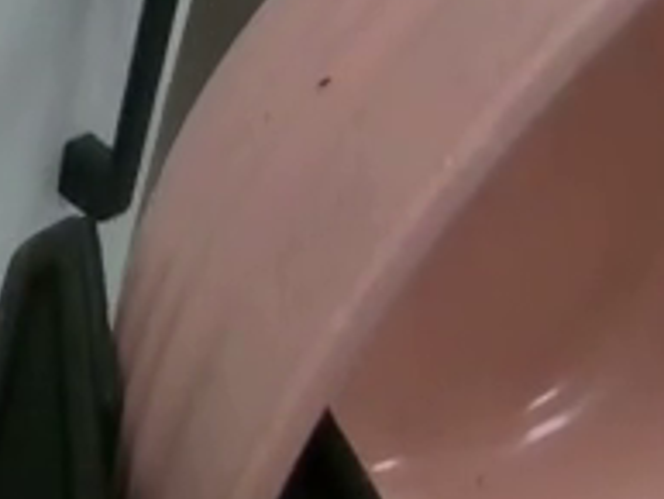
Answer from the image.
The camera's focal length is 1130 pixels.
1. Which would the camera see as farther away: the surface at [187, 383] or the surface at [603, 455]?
the surface at [603, 455]
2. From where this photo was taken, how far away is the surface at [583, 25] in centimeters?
7.0 cm
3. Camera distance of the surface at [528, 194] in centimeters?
15.2 cm
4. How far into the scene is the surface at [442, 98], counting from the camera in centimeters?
7.3 cm
